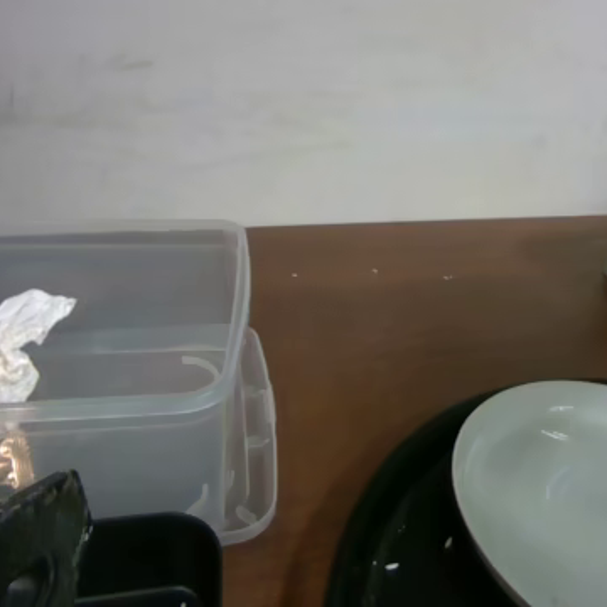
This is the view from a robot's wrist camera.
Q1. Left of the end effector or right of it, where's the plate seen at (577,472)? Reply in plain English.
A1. In the photo, the plate seen at (577,472) is found to the right of the gripper.

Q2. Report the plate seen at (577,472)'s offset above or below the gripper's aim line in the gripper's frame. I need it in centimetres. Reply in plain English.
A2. The up/down offset of the plate seen at (577,472) from the tool axis, in the tool frame, is 16 cm down.

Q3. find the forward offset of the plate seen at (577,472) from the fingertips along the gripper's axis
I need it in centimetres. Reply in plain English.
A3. Along the tool axis, the plate seen at (577,472) sits beyond the tool tip by 18 cm.

